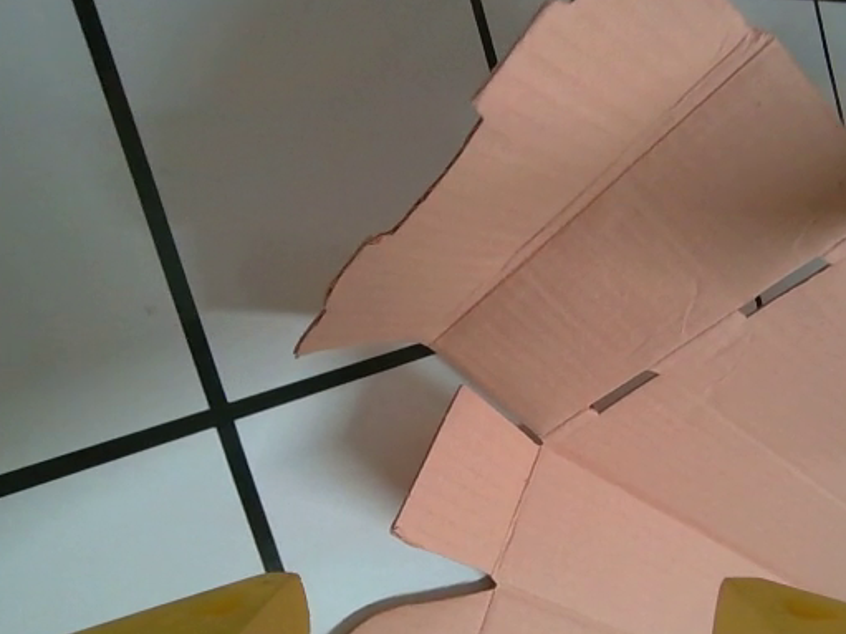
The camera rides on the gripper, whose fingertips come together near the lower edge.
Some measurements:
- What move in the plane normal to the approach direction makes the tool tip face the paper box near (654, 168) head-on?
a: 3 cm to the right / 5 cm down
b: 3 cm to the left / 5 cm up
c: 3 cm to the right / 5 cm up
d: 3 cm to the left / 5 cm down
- c
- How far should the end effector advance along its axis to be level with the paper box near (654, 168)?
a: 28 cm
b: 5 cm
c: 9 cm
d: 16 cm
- b
